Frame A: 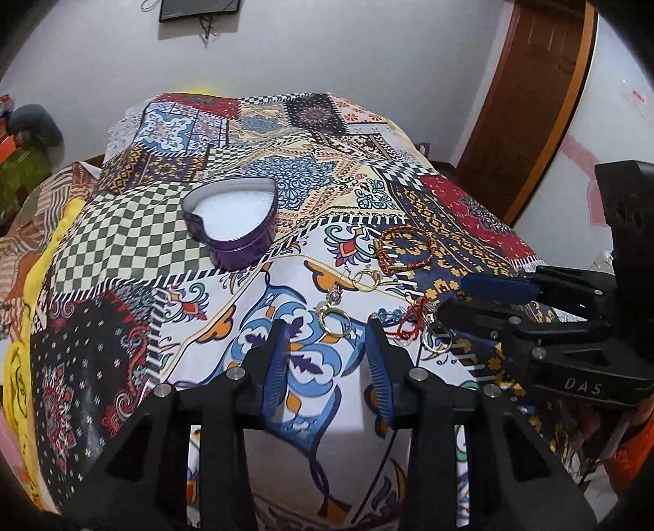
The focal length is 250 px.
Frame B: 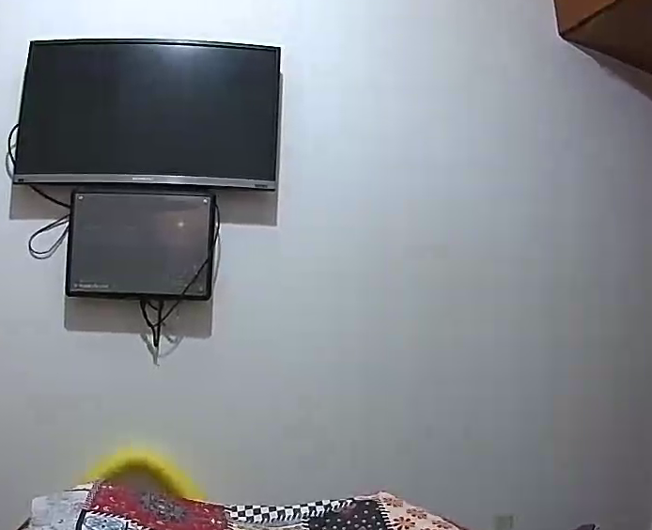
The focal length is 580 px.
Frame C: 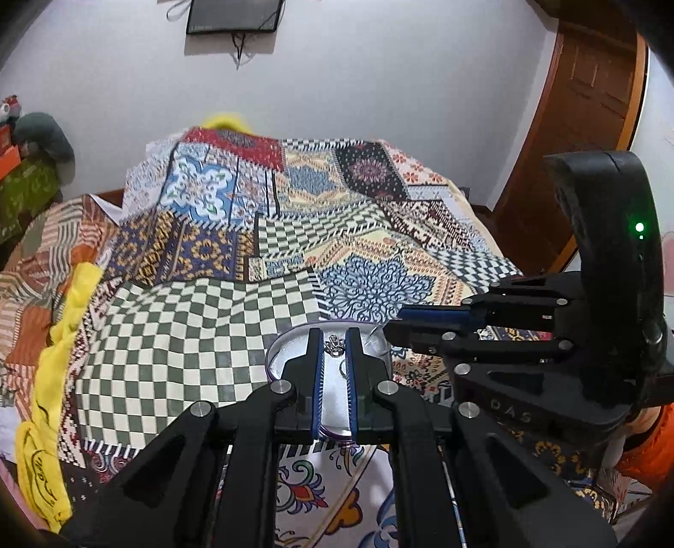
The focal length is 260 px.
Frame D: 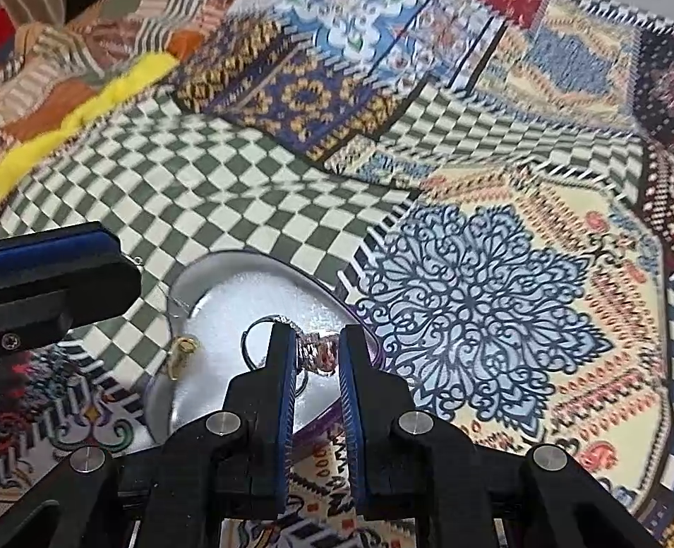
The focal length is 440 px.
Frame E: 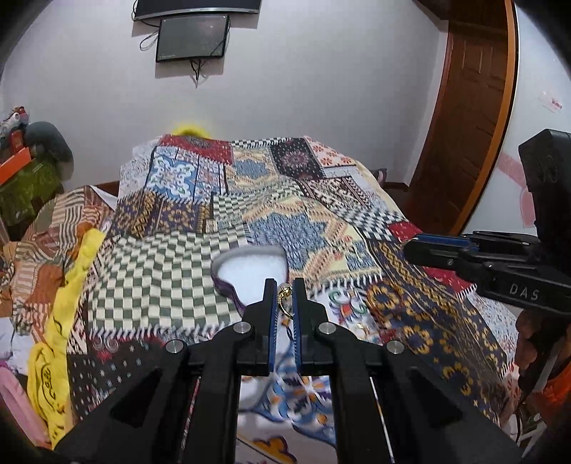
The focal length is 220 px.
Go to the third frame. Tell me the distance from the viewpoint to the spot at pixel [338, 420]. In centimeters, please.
Somewhere near 16.8 cm.
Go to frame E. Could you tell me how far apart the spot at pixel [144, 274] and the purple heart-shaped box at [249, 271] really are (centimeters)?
Around 14.9 cm, point to point.
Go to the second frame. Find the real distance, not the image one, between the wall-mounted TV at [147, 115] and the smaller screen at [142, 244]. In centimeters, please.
Somewhere around 36.9 cm.
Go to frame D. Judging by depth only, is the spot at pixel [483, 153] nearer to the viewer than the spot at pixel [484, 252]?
No
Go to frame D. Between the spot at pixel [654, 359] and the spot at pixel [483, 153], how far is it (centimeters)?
I get 19.3 cm.
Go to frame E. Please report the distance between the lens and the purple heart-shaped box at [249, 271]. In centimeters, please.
27.5 cm from the camera.
